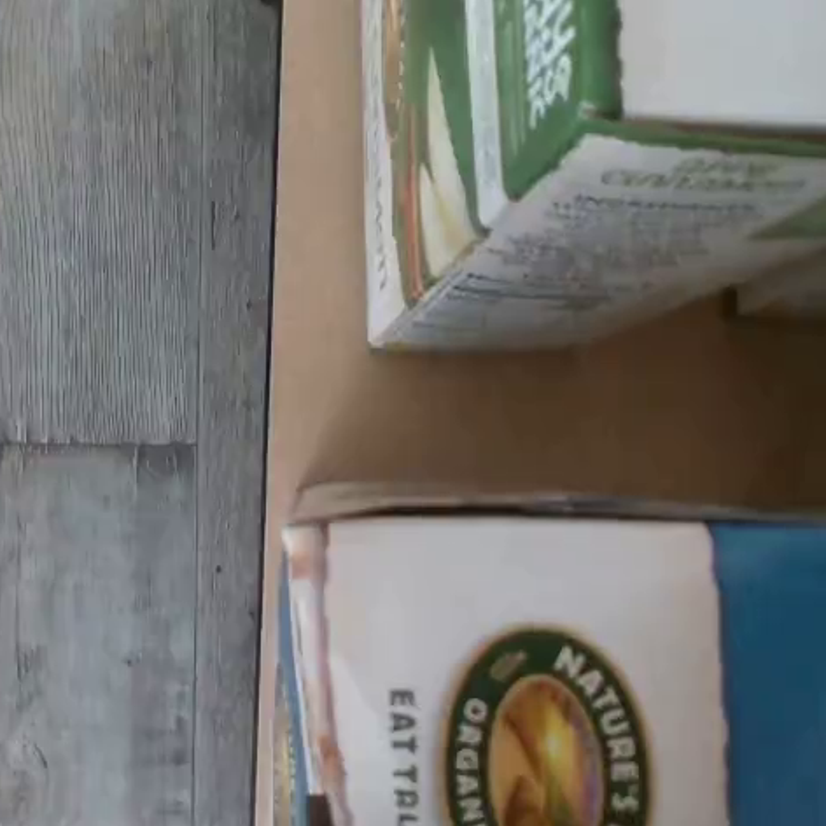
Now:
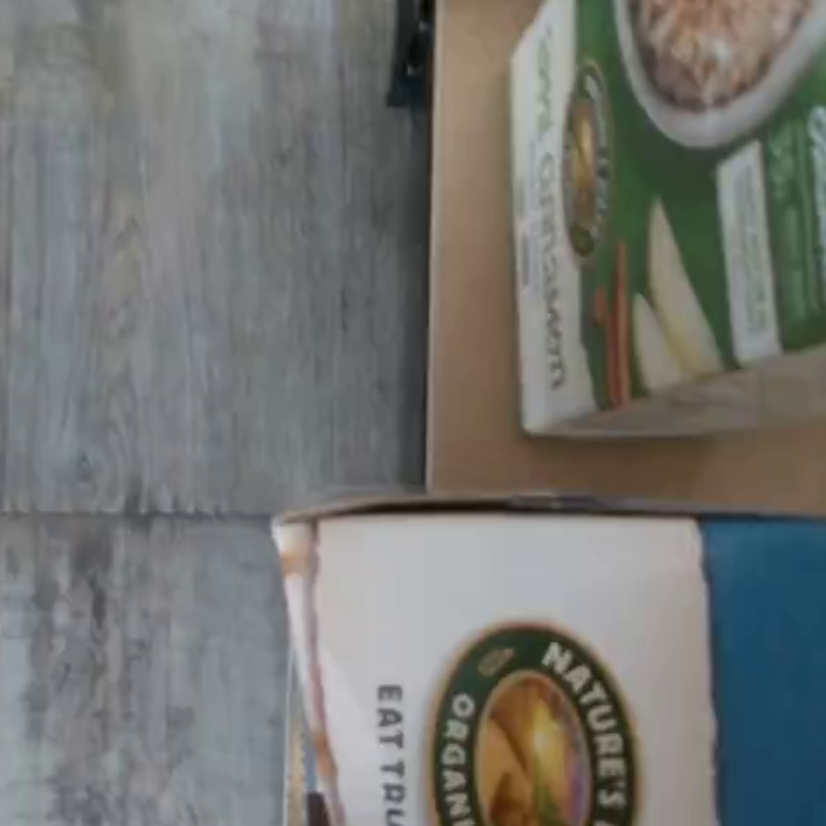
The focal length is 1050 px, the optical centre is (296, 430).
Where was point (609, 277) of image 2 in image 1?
[406, 153]
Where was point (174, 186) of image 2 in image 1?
[29, 90]
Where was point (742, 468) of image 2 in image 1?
[606, 387]
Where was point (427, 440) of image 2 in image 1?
[270, 357]
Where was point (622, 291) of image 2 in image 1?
[413, 166]
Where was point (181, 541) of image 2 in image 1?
[34, 472]
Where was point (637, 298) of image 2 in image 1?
[422, 170]
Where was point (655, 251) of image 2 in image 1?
[431, 112]
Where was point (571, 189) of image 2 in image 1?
[385, 62]
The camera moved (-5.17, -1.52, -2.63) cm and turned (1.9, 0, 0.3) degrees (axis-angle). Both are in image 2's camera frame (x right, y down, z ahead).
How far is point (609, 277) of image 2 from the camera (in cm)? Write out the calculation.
Match in image 1: (406, 153)
Lens distortion: small
Corrected for the turn = (406, 153) rotated by (-1.9, 0, -0.3) degrees = (404, 189)
Parallax in x = 404 - 609 = -205 px
Pixels from centre = 404 - 296 = 108 px
Depth = (focal length × move right - pixels from centre × move ahead) / parallax = (1050 × (-5.17) - 108 × (-2.63)) / (-205) = (-5428.5 - (-284.04)) / (-205) = -5144.46 / (-205) = 25.1 cm
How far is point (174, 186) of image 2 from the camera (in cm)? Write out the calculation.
Match in image 1: (29, 90)
Lens distortion: small
Corrected for the turn = (29, 90) rotated by (-1.9, 0, -0.3) degrees = (30, 129)
Parallax in x = 30 - 174 = -144 px
Pixels from centre = 30 - 296 = -266 px
Depth = (focal length × move right - pixels from centre × move ahead) / parallax = (1050 × (-5.17) - (-266) × (-2.63)) / (-144) = (-5428.5 - 699.58) / (-144) = -6128.08 / (-144) = 42.6 cm
